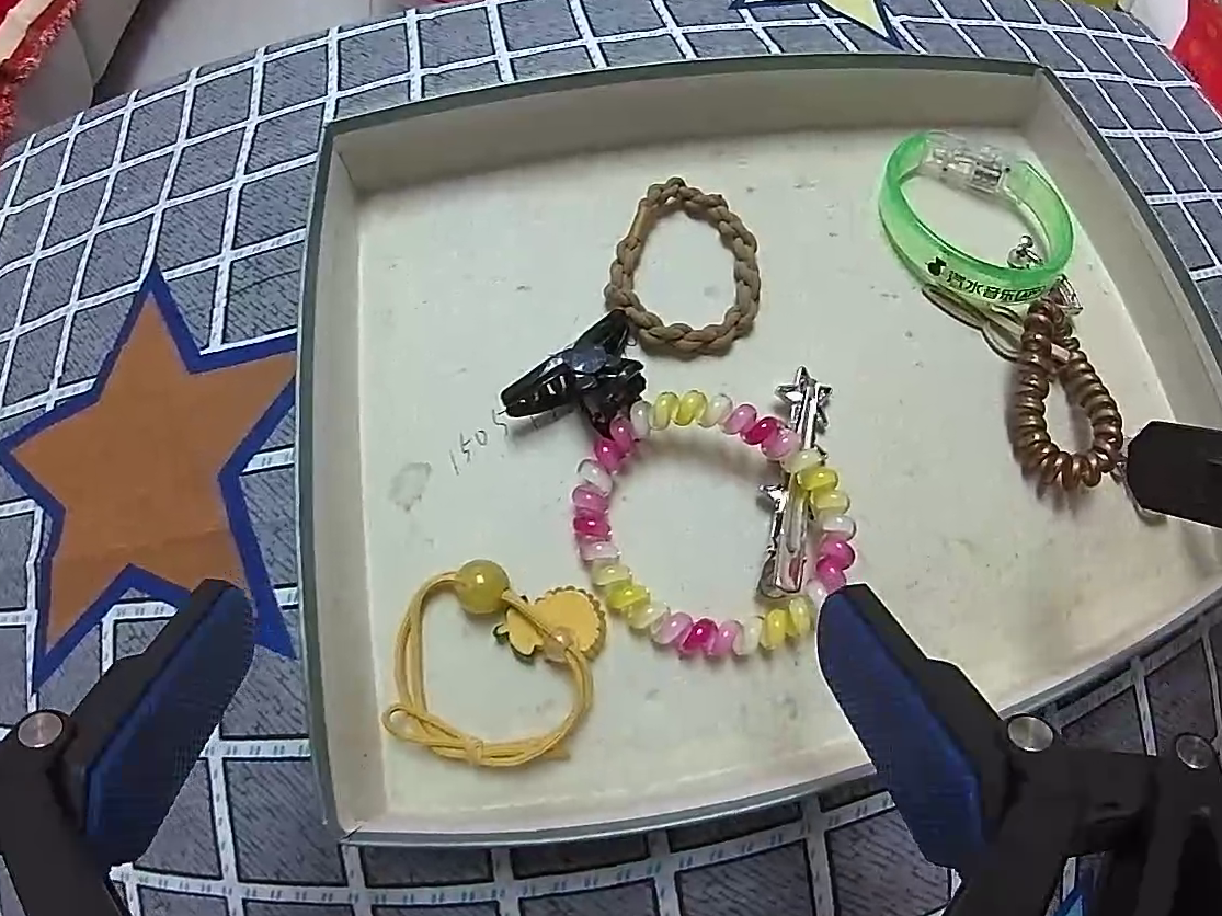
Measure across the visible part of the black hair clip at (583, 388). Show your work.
Real size ≈ 2.3 cm
Opposite edges: (557, 353), (609, 424)
Apparent size = √((609 - 557)² + (424 - 353)²) = 88 px
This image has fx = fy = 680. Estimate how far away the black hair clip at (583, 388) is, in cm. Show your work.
Distance = focal length × real size / apparent size = 680 × 2.3 / 88 = 17.8 cm
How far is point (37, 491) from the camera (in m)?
0.198
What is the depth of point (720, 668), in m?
0.152
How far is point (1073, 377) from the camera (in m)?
0.163
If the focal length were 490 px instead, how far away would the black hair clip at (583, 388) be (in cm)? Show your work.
Distance = focal length × real size / apparent size = 490 × 2.3 / 88 = 12.8 cm
